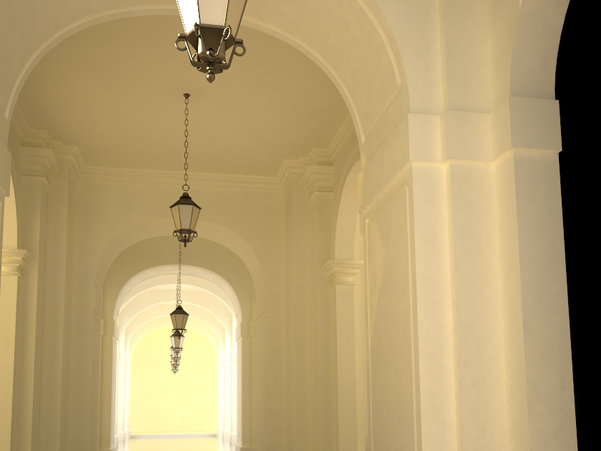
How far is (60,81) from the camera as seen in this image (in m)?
10.2

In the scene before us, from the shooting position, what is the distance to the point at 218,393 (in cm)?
3313

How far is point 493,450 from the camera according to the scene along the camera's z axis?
483cm

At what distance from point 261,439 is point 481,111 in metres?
9.73

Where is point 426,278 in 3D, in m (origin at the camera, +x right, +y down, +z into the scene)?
(1.06, 0.45, 5.23)

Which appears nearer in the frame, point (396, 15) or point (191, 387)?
point (396, 15)

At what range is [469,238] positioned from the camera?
531cm

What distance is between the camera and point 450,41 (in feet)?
19.0

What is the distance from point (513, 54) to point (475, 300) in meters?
2.02

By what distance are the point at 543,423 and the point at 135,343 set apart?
1210 inches

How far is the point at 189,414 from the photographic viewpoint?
37.6m

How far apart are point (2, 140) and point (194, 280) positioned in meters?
17.3

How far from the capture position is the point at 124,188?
13.6m

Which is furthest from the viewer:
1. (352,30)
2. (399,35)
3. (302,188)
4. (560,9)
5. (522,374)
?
(302,188)

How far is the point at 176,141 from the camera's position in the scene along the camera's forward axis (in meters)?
12.3

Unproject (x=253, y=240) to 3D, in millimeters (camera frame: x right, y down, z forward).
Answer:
(-1045, 336, 13887)

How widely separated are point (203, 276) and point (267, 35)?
11043mm

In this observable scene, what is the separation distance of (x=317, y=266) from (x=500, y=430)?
752cm

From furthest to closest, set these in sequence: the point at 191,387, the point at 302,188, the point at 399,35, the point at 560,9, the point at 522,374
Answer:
the point at 191,387, the point at 302,188, the point at 399,35, the point at 560,9, the point at 522,374

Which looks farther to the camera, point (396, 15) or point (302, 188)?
point (302, 188)

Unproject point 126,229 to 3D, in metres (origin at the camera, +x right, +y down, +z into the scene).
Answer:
(-3.72, 0.08, 13.41)

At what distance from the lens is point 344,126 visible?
1171 cm
